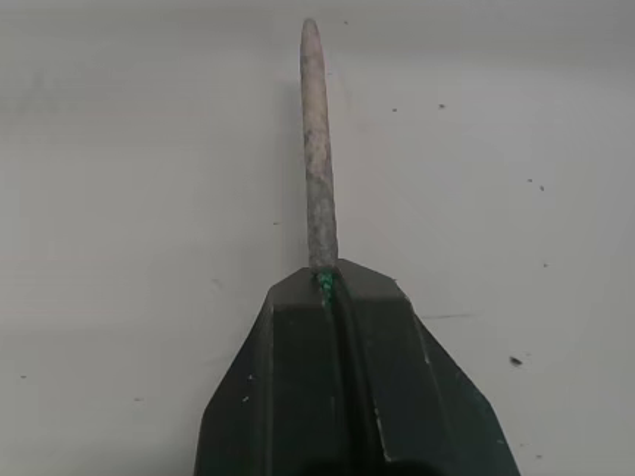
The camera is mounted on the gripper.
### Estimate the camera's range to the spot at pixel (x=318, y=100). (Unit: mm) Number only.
116

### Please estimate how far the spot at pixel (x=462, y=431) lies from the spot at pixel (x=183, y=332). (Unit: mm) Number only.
57

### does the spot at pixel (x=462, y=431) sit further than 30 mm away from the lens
Yes.

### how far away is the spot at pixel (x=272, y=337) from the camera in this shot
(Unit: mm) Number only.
69

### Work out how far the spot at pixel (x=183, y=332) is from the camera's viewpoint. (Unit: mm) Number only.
104

